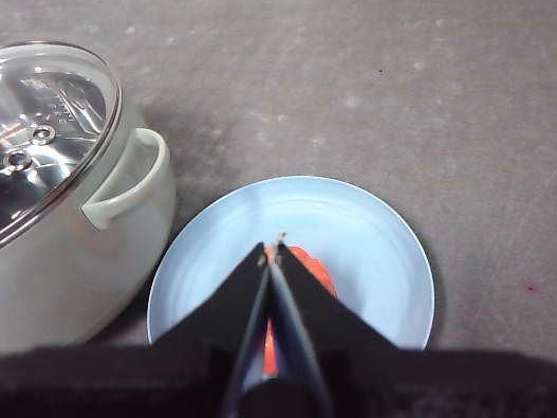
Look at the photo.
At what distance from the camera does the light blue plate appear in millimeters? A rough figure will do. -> 357
